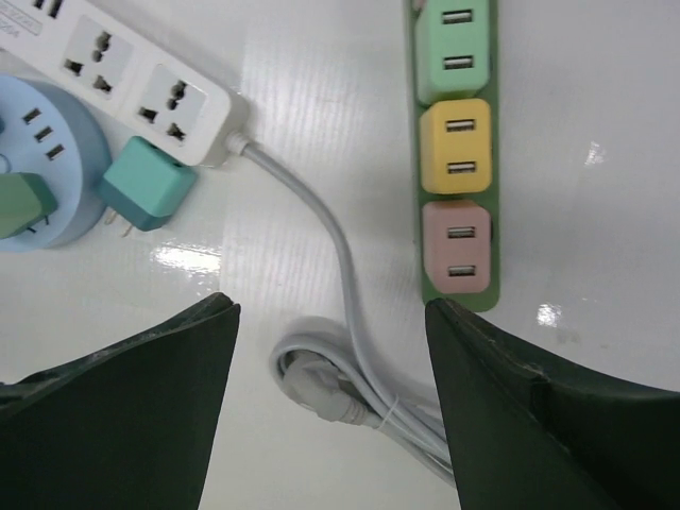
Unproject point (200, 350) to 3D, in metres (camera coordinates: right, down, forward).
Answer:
(-0.036, 0.026, 0.110)

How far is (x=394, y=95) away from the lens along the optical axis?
0.828ft

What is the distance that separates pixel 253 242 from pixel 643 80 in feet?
0.834

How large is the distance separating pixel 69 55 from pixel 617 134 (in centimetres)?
32.1

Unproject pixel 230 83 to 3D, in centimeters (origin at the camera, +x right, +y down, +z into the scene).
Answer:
(-6.7, -10.4, 25.8)

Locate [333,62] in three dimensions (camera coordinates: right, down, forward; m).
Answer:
(-0.003, -0.115, 0.251)

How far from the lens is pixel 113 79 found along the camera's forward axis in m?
0.233

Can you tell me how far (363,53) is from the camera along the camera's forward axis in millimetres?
249

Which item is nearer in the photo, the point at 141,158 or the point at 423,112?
the point at 423,112

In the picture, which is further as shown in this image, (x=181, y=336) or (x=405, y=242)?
(x=405, y=242)

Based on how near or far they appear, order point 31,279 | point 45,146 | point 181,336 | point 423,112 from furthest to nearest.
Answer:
point 31,279 > point 45,146 > point 423,112 > point 181,336

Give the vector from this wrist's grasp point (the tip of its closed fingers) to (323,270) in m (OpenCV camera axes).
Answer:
(-0.007, -0.006, 0.129)

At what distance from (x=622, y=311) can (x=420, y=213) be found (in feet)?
0.507

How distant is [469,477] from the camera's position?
102mm

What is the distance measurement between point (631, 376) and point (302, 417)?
0.747 feet

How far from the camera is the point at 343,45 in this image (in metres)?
0.249

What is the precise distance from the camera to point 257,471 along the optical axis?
31.5cm

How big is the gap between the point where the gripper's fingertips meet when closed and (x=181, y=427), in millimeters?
66

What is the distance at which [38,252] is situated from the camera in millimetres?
291

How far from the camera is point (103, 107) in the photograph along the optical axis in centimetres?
23.7

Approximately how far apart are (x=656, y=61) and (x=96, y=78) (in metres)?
0.320

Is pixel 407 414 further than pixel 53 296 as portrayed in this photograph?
No

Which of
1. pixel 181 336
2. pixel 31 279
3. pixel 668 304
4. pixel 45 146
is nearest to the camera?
pixel 181 336

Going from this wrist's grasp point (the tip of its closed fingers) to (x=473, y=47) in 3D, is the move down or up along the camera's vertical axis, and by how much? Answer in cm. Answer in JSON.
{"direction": "up", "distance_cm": 10.4}

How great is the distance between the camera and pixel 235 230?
277mm

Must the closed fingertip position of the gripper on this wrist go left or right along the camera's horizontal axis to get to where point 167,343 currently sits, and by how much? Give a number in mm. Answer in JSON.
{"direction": "left", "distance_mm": 36}

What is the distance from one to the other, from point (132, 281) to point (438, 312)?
0.236m
